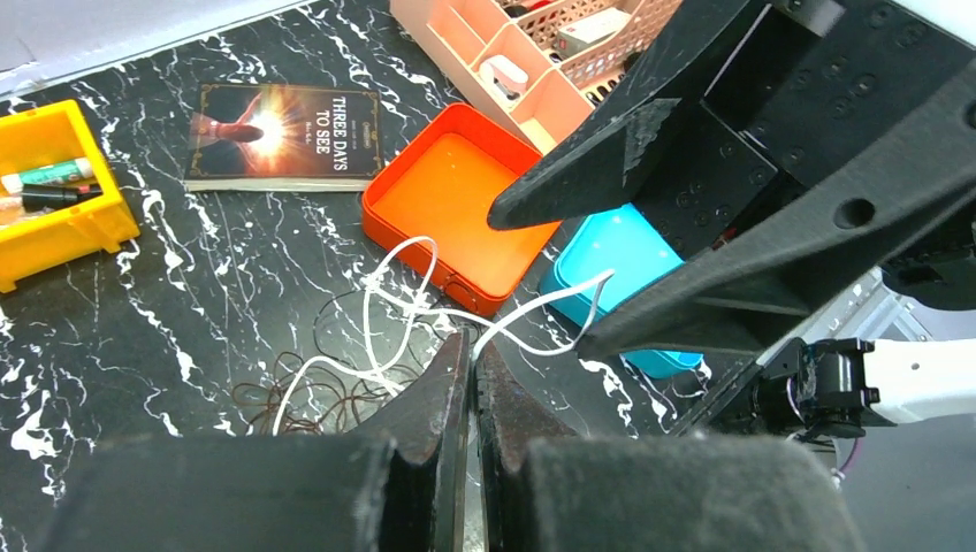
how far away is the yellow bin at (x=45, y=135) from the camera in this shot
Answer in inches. 18.0in
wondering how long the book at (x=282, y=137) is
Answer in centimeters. 20.4cm
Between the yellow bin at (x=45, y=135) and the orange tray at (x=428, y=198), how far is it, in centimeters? 36.8cm
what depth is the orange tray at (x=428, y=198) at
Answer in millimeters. 582mm
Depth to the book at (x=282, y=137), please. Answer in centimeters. 56.2cm
